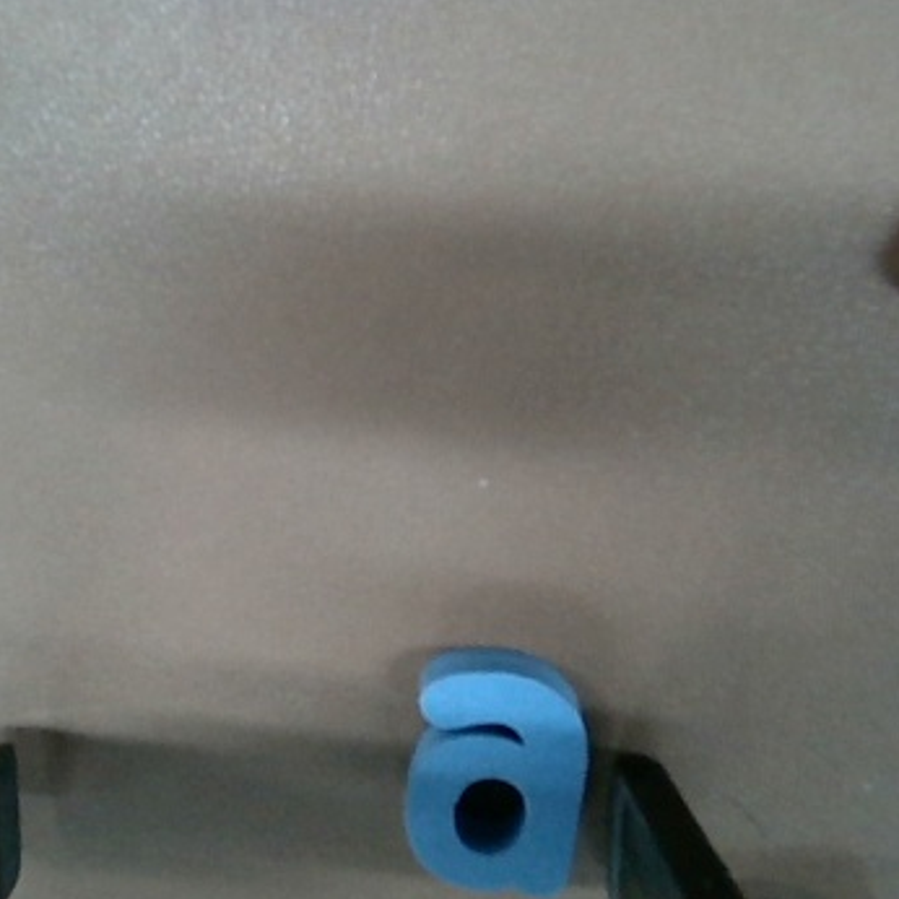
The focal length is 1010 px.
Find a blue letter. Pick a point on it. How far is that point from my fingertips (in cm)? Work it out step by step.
Where the fingertips would meet: at (313, 802), depth ~ 16.4 cm
Blue letter: at (492, 811), depth ~ 14.4 cm
Ahead = object depth - fingertip depth = 14.4 - 16.4 = -2.0 cm
Right of the fingertips ~ 2.7 cm
Down from the fingertips ~ -0.6 cm
Distance = sqrt(ahead**2 + right**2 + down**2) = sqrt((-2.0)**2 + 2.7**2 + (-0.6)**2) = 3.4 cm
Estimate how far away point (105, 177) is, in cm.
13.2
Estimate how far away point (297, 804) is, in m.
0.15
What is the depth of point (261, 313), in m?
0.13
